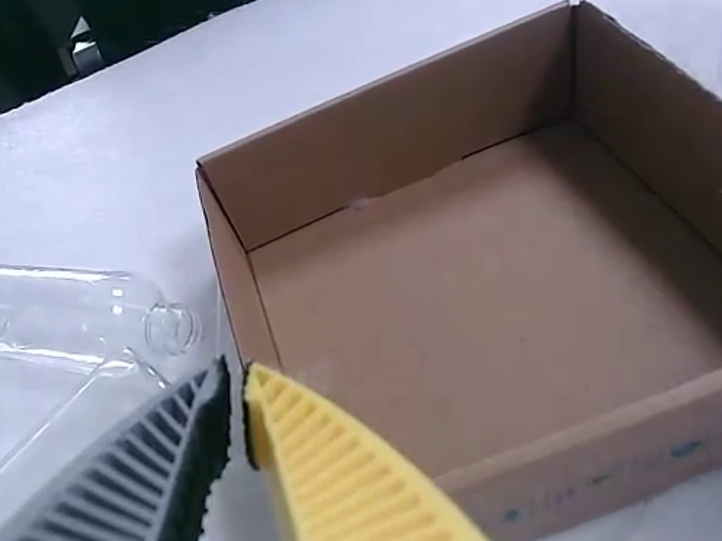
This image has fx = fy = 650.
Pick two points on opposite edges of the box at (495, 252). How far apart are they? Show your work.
Actual size ≈ 15.6 cm
Edge pixels: (417, 63), (604, 512)
Size in pixels = √((604 − 417)² + (512 − 63)²) = 486 px
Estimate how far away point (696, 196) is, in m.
0.21
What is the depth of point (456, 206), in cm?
25.7
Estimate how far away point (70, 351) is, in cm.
27.0
